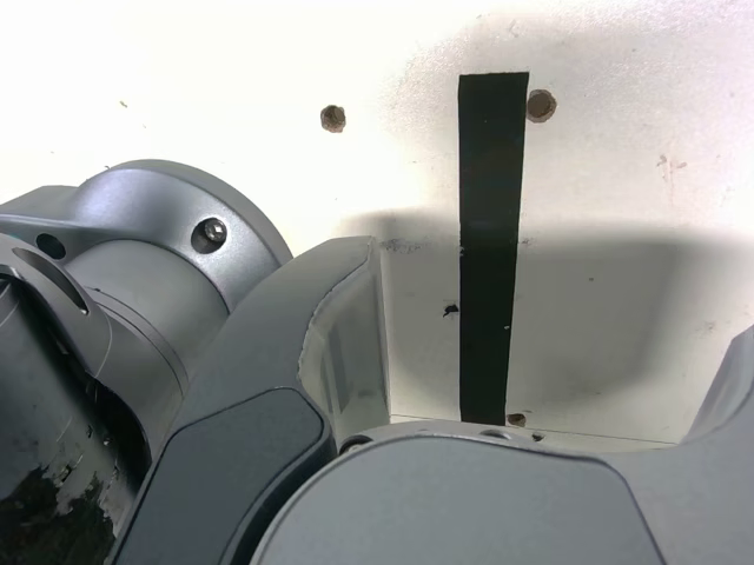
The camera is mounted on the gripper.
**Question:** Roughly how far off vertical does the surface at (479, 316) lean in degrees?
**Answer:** 90 degrees

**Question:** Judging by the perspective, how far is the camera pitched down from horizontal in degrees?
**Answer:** 55 degrees

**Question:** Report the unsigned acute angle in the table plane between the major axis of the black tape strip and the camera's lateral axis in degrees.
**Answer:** 84 degrees

